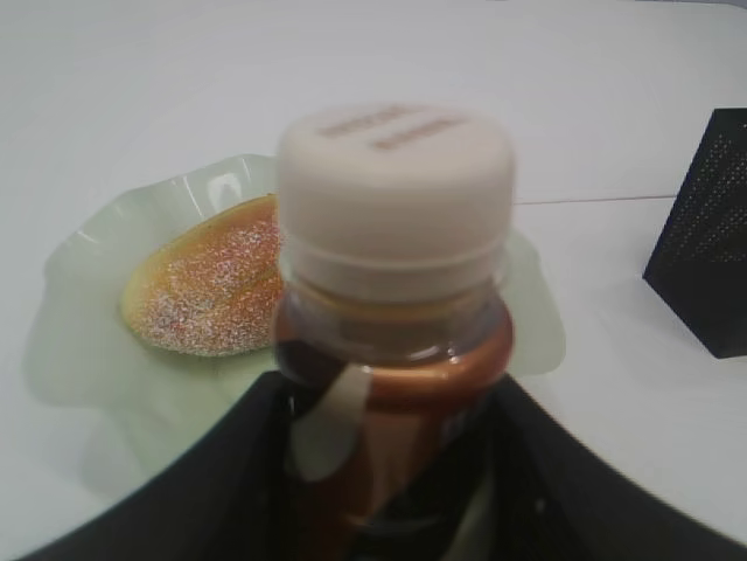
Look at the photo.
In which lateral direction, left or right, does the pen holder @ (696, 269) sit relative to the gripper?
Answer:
Right!
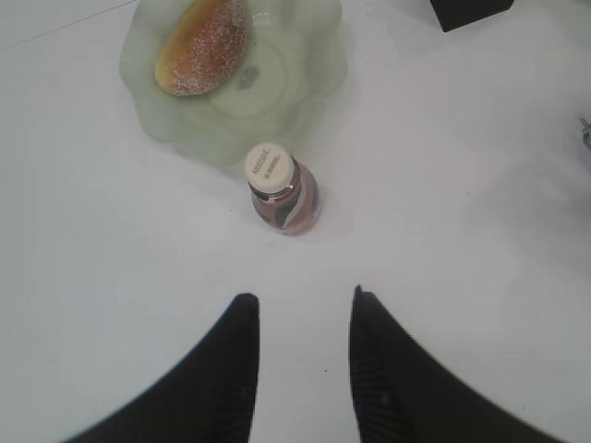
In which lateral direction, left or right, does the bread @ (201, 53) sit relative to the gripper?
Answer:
Left!
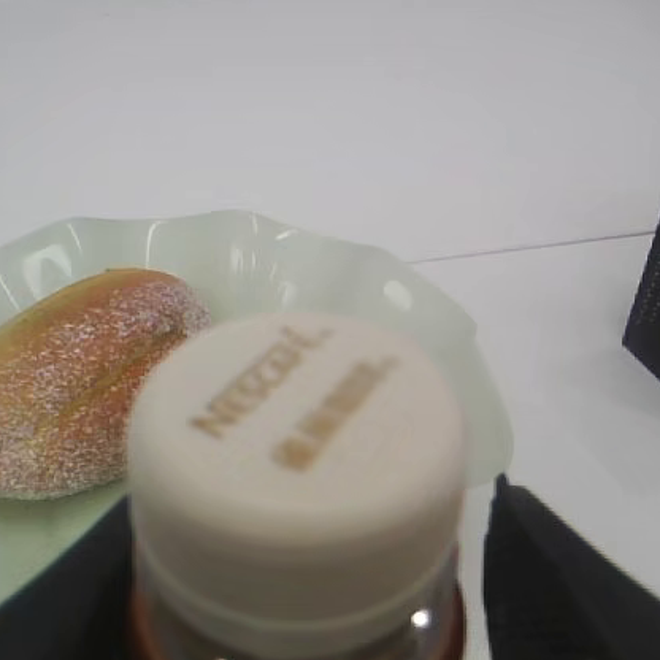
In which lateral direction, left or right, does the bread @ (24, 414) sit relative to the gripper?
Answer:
Left!
